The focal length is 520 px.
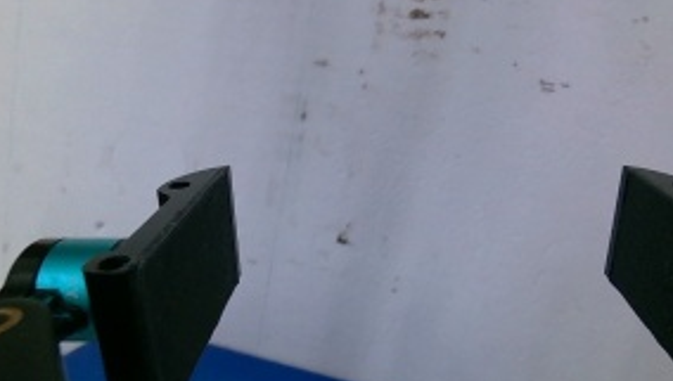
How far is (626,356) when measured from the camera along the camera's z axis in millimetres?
284

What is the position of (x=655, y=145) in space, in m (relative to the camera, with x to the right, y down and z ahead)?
(0.174, -0.025, 0.266)

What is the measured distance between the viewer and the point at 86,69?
0.323m

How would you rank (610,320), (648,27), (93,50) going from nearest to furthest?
1. (648,27)
2. (610,320)
3. (93,50)

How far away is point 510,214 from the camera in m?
0.285

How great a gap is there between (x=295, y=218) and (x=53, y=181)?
15.7 cm

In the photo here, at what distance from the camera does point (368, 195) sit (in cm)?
30.0

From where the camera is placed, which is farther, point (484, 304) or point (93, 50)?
point (93, 50)

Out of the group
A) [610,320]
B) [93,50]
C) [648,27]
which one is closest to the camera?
[648,27]

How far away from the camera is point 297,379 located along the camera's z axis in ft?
1.022

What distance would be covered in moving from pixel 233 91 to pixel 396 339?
17.7 cm

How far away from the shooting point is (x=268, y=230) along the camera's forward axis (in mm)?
314

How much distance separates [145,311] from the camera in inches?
2.85

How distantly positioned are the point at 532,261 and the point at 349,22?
0.171 metres

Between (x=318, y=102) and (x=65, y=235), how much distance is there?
0.609ft

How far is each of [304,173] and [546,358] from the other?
179 mm

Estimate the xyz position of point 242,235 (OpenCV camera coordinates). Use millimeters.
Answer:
(-56, 27, 318)

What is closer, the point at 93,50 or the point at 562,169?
the point at 562,169

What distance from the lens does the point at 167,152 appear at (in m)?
0.320

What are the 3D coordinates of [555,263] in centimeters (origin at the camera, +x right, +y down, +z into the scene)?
(12.5, 4.2, 28.4)

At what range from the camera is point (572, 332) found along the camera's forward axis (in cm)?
28.8

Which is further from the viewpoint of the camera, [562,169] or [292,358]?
[292,358]
